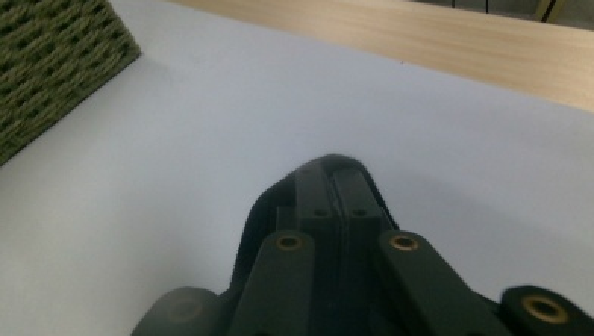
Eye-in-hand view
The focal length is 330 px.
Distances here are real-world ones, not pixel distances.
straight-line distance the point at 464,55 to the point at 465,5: 128 cm
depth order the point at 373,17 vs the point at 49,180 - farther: the point at 373,17
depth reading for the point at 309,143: 19 cm
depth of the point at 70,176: 21 cm
